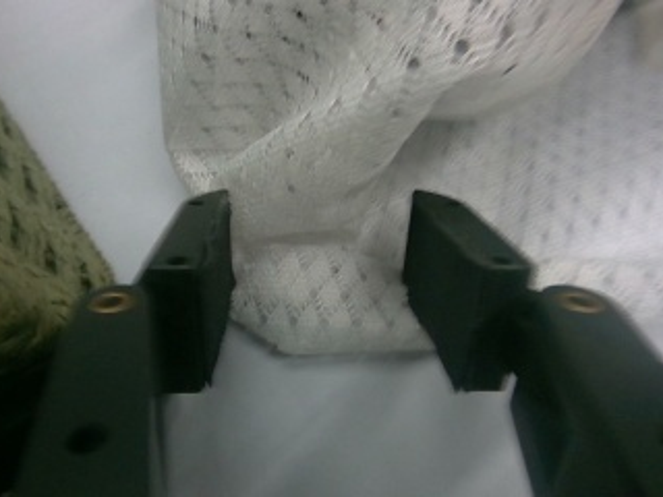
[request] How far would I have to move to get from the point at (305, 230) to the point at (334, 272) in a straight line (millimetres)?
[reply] 11 millimetres.
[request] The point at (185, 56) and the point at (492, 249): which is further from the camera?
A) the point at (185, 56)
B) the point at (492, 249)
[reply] A
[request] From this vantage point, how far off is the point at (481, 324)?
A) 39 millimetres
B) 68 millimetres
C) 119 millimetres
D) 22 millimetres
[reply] B
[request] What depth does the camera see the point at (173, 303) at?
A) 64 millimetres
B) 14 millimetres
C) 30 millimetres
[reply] A
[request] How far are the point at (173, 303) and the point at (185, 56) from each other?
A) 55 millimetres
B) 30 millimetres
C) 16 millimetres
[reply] A
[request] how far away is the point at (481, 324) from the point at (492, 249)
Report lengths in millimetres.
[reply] 11 millimetres.
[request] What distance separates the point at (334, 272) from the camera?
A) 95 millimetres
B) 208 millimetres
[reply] A
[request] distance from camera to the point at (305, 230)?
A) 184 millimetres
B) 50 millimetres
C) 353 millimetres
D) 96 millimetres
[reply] D
